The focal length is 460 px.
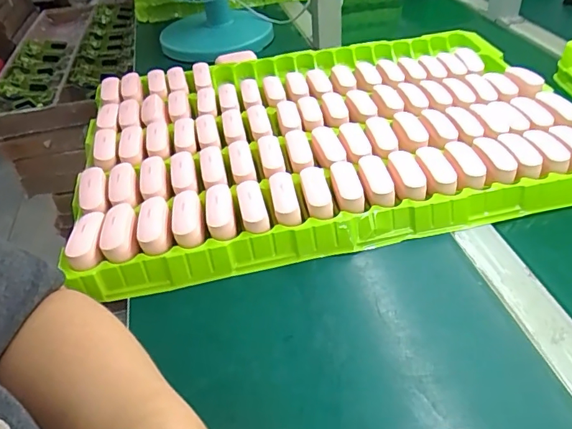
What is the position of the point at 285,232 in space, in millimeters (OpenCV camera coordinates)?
(0, 16, 422)

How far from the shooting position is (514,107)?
521 mm

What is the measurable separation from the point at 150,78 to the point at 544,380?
580mm

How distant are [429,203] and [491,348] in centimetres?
14.5

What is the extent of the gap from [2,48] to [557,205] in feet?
8.158

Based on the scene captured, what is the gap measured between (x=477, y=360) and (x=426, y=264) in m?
0.099

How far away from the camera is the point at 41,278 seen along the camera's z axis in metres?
0.298

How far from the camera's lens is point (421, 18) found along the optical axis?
99.3cm

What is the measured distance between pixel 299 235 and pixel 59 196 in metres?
0.815

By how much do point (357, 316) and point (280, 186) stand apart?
0.477ft

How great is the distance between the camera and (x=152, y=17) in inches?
37.87

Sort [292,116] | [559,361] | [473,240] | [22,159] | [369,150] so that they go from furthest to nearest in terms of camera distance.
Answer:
[22,159]
[292,116]
[369,150]
[473,240]
[559,361]

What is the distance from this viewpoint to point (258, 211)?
1.391 feet

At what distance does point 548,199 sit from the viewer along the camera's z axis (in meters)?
0.439

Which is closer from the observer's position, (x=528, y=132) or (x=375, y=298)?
(x=375, y=298)

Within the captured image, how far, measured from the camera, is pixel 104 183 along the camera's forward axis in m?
0.486

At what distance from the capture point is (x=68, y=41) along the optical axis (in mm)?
1160

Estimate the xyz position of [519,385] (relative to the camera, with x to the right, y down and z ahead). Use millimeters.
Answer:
(160, 118, 312)

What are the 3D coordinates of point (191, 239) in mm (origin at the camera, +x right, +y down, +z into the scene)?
(-84, 23, 418)

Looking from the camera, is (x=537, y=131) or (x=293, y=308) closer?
(x=293, y=308)

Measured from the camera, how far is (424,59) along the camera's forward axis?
2.064ft

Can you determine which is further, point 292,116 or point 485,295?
point 292,116

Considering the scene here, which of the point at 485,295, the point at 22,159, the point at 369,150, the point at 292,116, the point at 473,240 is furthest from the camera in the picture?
the point at 22,159
